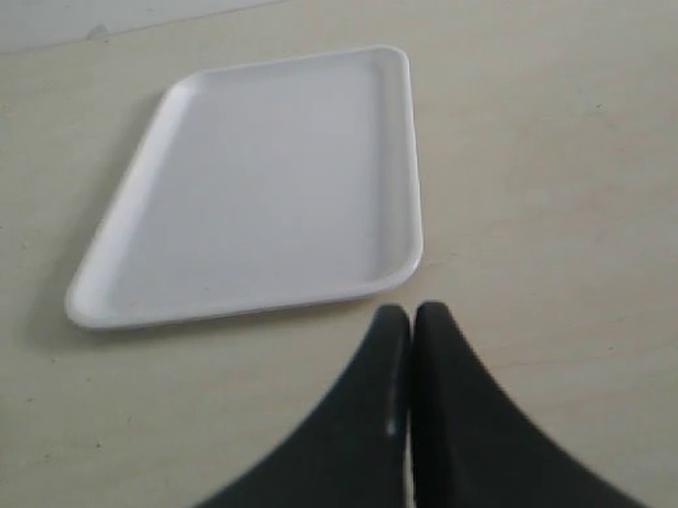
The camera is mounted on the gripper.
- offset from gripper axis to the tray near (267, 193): Left: 89 mm, then down: 80 mm
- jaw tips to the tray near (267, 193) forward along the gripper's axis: 279 mm
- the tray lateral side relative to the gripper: Left
